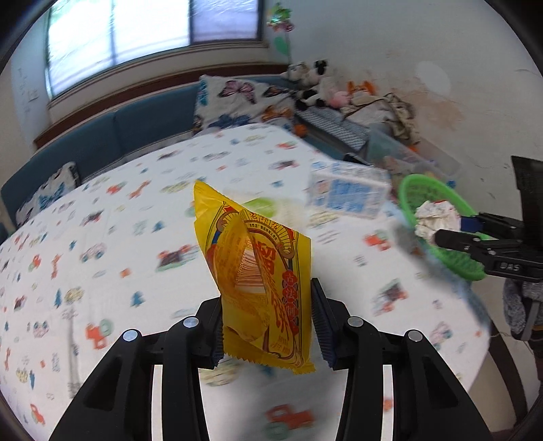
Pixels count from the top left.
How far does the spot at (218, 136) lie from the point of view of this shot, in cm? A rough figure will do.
Approximately 46 centimeters.
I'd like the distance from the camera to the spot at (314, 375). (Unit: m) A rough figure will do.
Around 0.15 meters.
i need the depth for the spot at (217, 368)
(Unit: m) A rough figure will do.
0.15 meters, roughly.
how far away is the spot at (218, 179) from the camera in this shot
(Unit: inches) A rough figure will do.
The depth is 13 inches.
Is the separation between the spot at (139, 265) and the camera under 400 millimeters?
yes
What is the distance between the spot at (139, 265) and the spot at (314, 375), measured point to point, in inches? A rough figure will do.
My estimate is 9 inches.
